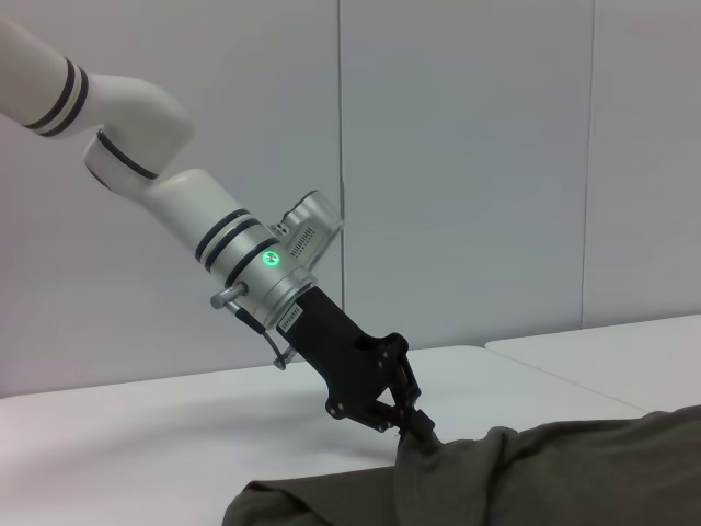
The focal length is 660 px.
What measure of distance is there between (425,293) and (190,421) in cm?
39.1

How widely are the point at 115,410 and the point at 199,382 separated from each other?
111mm

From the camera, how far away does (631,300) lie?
3.510 ft

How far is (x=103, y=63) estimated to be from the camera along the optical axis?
2.376ft

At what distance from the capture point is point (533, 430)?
572 mm

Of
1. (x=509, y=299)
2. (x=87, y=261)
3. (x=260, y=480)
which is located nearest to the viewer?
(x=260, y=480)

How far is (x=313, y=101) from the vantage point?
82.2 centimetres

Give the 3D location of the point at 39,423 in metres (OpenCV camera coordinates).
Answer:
(-0.307, 0.154, 0.649)

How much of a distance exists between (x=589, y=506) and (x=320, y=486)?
0.18m

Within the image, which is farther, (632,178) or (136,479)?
(632,178)

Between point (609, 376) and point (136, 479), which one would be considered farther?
point (609, 376)

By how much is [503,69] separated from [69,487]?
2.398 ft

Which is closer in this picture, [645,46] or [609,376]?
[609,376]

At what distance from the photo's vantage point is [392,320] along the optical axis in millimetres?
908

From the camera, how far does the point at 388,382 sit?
1.753 feet

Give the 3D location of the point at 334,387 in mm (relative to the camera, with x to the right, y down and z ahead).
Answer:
(-18, 99, 534)

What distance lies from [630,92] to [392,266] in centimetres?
46.1

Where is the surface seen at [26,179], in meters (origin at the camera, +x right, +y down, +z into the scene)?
(-0.350, -0.091, 0.711)

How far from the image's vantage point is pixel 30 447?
1.937 ft

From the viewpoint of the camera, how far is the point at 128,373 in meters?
0.78

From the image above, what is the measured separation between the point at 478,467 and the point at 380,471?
0.241 feet

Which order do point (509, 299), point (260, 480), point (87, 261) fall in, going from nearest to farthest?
point (260, 480)
point (87, 261)
point (509, 299)

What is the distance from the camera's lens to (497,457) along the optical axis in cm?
51.7
